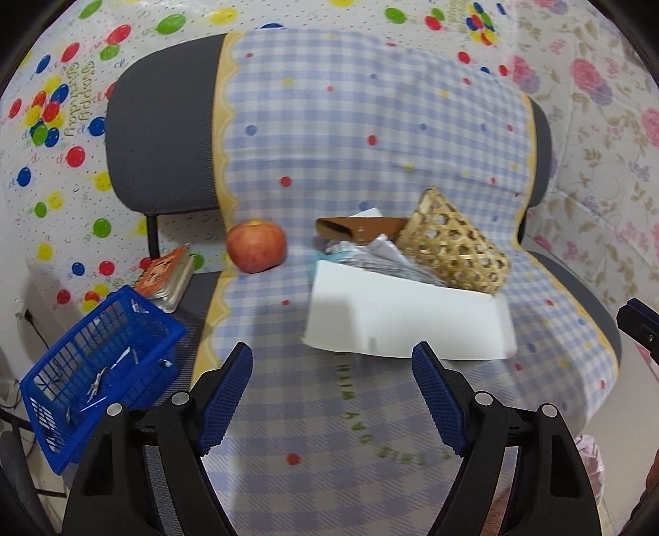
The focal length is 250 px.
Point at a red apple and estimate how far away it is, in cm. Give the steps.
Pixel: (257, 243)
Edge pixels: (249, 220), (264, 270)
Size in pixels = √((264 - 249)² + (270 - 220)²) = 52 px
Real size ≈ 6.9 cm
Depth = focal length · real size / size in pixels = 250 · 6.9 / 52 = 33.2 cm
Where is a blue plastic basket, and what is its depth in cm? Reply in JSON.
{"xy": [138, 380], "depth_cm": 13.2}
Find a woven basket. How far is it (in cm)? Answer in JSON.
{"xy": [438, 237], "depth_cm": 24.8}
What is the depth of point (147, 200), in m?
0.275
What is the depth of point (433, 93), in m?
0.285
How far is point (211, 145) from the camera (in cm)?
26.5
